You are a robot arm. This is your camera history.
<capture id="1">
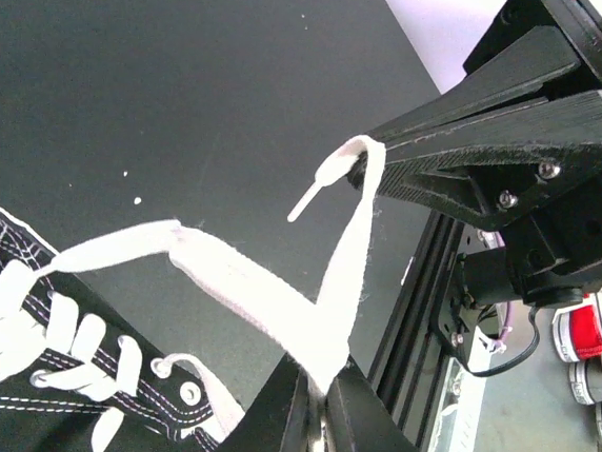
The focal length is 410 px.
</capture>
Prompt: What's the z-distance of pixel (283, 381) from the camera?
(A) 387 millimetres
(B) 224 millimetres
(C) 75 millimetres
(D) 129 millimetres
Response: (C)

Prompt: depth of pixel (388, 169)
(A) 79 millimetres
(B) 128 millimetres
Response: (B)

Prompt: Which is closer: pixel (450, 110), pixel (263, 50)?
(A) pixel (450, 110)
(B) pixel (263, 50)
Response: (A)

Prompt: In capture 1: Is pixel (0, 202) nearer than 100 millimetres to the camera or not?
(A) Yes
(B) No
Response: (B)

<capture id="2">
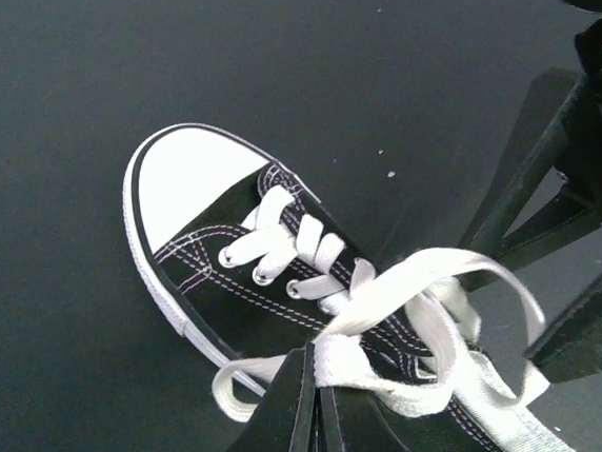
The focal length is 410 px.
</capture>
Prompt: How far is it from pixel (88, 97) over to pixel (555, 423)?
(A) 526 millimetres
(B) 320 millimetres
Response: (B)

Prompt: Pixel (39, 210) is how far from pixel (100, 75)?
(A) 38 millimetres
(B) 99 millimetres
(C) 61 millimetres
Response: (B)

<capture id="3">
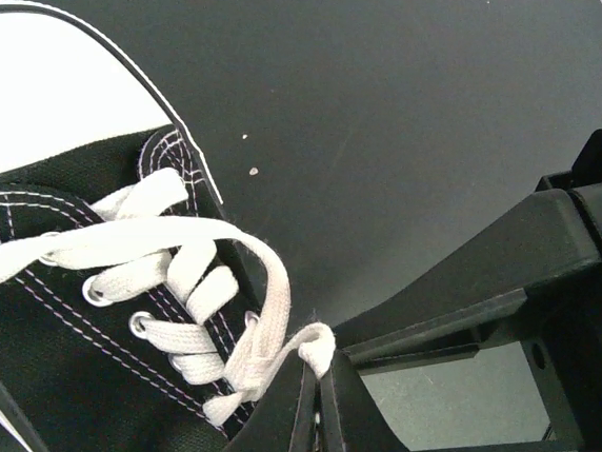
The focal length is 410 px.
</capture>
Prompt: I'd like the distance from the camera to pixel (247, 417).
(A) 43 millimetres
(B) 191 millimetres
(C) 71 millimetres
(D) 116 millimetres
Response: (D)

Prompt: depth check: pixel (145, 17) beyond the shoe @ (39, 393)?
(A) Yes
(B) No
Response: (A)

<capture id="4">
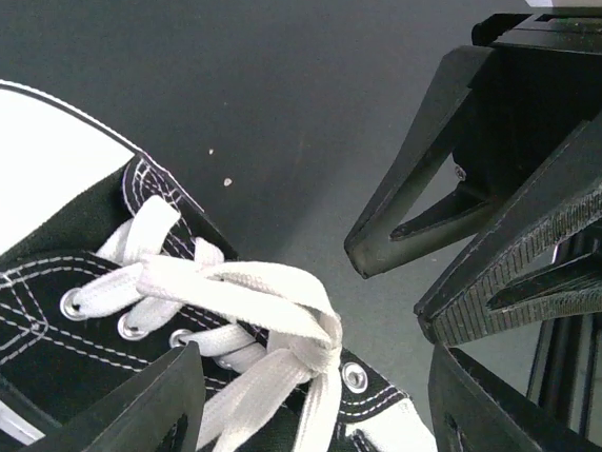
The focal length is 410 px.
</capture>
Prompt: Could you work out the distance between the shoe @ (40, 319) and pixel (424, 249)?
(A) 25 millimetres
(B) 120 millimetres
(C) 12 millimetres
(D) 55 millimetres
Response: (B)

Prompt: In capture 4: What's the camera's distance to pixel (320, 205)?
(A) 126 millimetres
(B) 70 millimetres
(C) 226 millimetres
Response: (C)

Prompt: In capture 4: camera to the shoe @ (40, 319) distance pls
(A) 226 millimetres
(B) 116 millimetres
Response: (B)

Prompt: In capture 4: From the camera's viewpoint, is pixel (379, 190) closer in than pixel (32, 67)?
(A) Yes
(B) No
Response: (A)

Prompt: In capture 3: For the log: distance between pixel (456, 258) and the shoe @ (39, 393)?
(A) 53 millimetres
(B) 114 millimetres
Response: (B)

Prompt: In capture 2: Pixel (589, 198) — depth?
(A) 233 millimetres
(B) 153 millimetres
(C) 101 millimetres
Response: (B)

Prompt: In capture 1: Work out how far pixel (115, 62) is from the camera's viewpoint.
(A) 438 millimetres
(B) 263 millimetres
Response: (B)

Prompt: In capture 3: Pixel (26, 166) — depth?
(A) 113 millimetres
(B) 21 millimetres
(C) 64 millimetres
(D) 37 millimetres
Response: (A)

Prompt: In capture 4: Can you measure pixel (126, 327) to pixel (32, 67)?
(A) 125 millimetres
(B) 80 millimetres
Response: (A)

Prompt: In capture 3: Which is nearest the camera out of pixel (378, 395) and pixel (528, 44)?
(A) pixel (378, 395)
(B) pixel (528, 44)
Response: (A)

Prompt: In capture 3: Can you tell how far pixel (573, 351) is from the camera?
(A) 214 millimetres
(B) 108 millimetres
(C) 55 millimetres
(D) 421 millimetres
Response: (B)

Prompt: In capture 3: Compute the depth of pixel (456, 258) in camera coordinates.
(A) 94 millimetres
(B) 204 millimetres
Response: (A)

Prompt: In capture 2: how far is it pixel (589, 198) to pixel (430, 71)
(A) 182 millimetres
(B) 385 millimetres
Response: (A)

